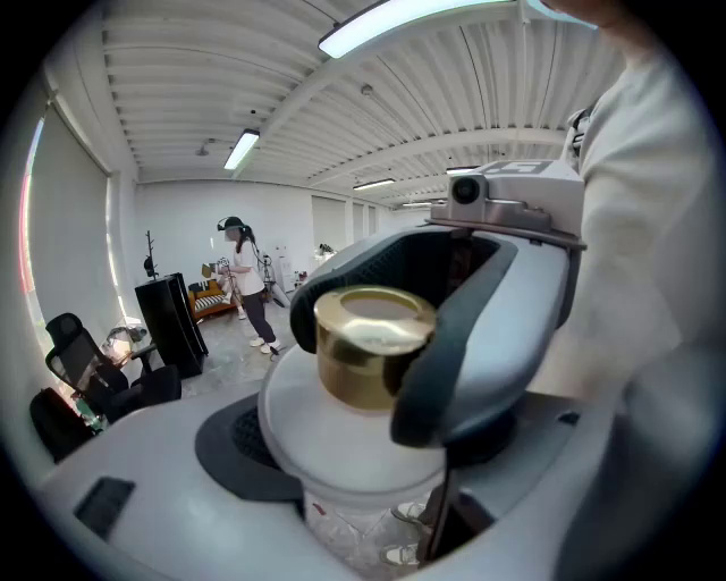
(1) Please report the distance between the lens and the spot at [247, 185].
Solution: Approximately 3233 mm
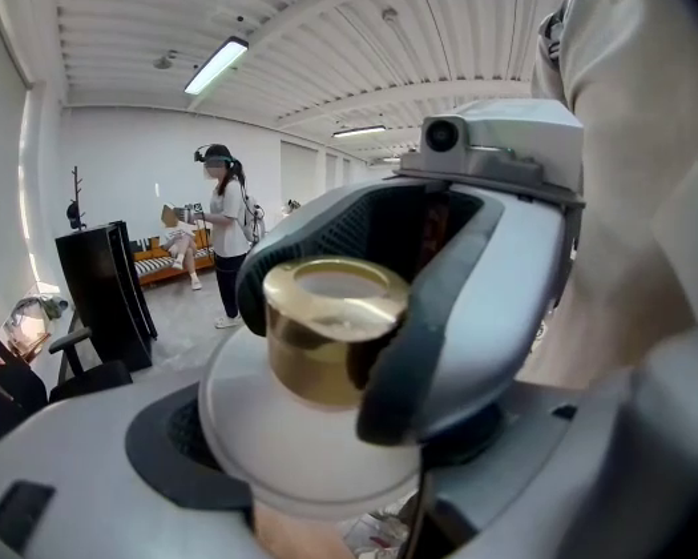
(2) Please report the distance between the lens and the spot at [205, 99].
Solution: Approximately 2117 mm
